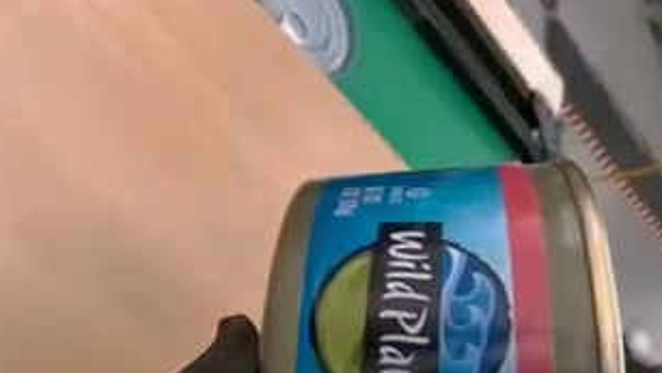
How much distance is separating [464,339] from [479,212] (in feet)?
0.064

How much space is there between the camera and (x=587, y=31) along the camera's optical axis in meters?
3.551

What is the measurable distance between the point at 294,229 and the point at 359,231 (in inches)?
0.40

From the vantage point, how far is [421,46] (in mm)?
630

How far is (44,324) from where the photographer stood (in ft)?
0.524

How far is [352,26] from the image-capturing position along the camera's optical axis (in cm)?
50.5

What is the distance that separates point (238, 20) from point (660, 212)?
3832 millimetres

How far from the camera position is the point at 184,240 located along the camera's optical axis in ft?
0.642

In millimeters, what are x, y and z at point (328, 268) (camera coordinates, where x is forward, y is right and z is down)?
(96, 0, 11)

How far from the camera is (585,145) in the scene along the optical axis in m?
3.149

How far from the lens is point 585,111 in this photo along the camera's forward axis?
325.6 cm

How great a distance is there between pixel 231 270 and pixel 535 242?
0.418 feet

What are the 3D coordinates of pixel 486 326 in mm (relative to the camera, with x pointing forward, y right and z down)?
(87, 19, 18)

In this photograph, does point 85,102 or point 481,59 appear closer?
point 85,102

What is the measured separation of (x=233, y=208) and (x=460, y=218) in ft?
0.410

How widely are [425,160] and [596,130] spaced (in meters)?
2.956

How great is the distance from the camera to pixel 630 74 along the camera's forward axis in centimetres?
383.8

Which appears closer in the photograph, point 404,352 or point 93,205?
point 404,352

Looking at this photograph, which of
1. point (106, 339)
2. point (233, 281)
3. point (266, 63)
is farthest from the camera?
point (266, 63)

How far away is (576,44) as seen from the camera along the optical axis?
3.379 meters

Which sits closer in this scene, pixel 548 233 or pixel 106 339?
pixel 548 233

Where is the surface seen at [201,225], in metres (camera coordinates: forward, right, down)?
(0.202, -0.037, 0.011)

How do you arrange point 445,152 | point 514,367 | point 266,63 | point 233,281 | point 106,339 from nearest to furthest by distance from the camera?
1. point 514,367
2. point 106,339
3. point 233,281
4. point 266,63
5. point 445,152
